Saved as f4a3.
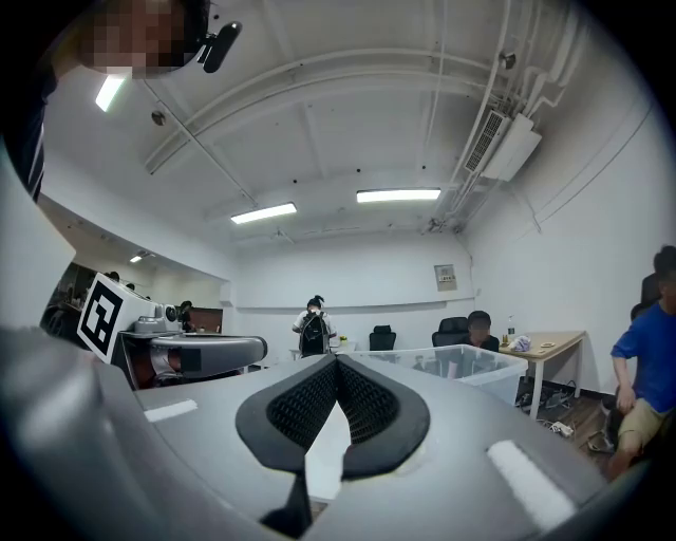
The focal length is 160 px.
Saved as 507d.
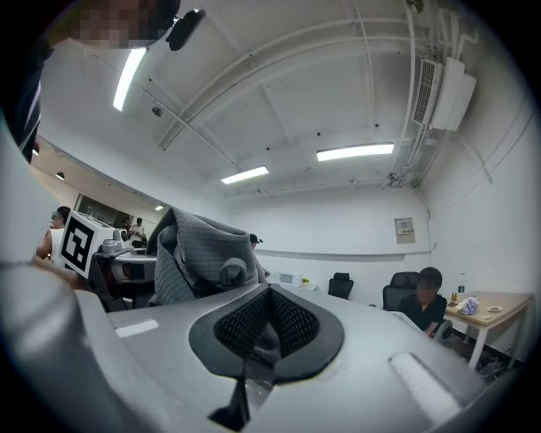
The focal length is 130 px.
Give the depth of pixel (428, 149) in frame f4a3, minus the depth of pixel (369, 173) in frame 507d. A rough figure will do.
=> -0.5 meters
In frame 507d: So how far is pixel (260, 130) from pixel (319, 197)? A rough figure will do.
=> approx. 2.1 meters
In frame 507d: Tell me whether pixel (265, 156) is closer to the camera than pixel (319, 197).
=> yes
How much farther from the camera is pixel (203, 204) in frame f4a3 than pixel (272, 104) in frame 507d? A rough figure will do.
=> 1.0 meters
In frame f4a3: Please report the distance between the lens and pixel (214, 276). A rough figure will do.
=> approx. 3.1 meters
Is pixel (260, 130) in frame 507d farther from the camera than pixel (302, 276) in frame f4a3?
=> no
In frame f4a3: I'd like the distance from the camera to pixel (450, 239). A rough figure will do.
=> approx. 3.1 meters
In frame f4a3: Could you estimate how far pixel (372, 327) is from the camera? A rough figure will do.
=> approx. 3.0 meters
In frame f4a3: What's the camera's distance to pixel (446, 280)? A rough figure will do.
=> approx. 2.9 meters
